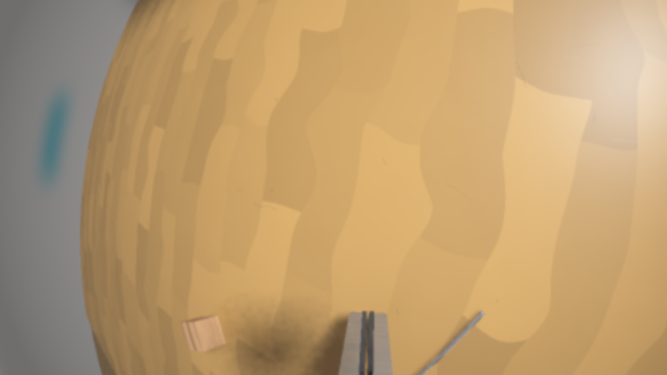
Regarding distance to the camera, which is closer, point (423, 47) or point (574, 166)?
point (574, 166)

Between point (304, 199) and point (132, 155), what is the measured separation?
1.017 feet

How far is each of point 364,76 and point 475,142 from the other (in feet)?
0.24

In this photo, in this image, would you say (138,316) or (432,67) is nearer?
(432,67)

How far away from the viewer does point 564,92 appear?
97 millimetres

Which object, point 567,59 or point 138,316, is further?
point 138,316

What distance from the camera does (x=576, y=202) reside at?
0.306 ft

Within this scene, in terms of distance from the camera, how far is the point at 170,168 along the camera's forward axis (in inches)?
10.09

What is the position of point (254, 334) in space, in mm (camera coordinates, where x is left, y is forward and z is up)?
(60, 182, -106)

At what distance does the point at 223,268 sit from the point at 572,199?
0.23m

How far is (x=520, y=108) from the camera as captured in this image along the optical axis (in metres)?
0.11

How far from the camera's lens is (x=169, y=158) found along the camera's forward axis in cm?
26.0

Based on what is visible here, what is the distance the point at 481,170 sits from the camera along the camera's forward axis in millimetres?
118

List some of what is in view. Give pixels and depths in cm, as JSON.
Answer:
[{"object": "cube", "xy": [202, 332], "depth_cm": 18.6}]

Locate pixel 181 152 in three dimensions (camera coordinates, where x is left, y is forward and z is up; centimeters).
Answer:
(14.9, 24.7, 3.2)

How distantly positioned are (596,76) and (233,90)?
0.812ft

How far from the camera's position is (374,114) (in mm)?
148

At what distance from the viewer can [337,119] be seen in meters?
0.16
